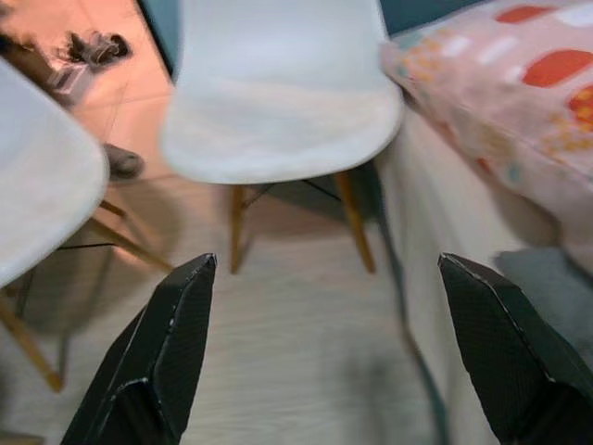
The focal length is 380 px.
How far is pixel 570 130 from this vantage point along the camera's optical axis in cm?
29.4

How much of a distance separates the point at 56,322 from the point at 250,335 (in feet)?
1.599

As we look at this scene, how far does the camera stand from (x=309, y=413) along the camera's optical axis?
30.09 inches

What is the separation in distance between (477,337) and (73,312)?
3.413ft

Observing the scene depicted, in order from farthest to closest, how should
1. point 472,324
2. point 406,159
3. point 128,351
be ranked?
point 406,159
point 472,324
point 128,351

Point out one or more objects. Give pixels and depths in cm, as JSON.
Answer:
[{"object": "pink pillow", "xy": [505, 83], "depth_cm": 37.7}]

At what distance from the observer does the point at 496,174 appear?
43.8 cm

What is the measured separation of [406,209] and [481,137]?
0.180 m

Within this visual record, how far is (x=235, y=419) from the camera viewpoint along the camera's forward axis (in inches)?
30.19

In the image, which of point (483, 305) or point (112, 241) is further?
point (112, 241)

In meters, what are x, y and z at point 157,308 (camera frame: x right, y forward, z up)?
(-0.030, 0.080, -0.020)

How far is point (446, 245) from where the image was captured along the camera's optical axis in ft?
1.502

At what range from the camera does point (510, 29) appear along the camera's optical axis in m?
0.416

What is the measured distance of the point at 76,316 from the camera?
2.987 ft

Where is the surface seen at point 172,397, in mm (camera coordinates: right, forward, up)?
(-25, 74, -36)

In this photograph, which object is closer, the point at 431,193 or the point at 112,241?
the point at 431,193

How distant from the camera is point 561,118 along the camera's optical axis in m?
0.305

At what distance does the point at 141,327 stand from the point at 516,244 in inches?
16.17
